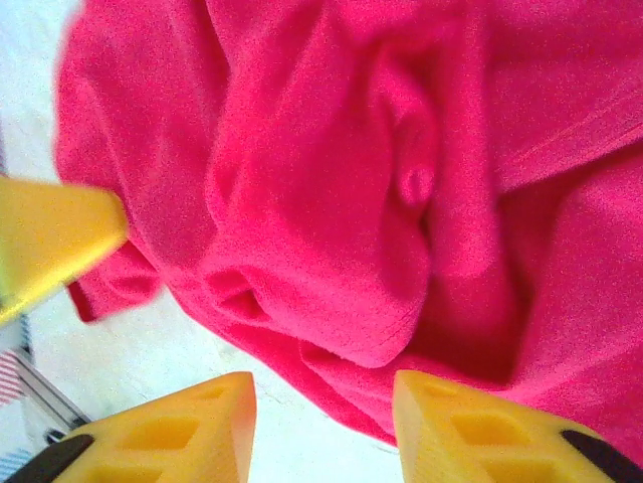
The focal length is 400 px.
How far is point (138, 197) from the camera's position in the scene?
247 mm

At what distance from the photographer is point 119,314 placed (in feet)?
1.21

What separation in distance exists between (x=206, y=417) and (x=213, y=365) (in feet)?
0.77

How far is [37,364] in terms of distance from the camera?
549mm

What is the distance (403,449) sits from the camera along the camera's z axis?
8.5 centimetres

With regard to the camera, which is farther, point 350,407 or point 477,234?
point 350,407

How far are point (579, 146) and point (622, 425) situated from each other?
95mm

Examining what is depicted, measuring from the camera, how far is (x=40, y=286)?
11.0 centimetres

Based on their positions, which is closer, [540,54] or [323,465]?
[540,54]

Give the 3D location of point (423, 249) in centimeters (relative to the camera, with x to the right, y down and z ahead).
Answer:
(3.6, 0.2, 13.4)

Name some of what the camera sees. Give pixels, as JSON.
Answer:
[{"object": "t-shirt", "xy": [332, 181]}]

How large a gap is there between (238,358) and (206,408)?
205 mm

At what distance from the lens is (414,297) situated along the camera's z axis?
0.424 feet

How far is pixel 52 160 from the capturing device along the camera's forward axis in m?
0.41

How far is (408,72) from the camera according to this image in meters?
0.13

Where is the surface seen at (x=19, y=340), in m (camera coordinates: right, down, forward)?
(-0.466, 0.153, 0.612)

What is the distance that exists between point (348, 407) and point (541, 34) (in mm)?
176

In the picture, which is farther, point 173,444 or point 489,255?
point 489,255
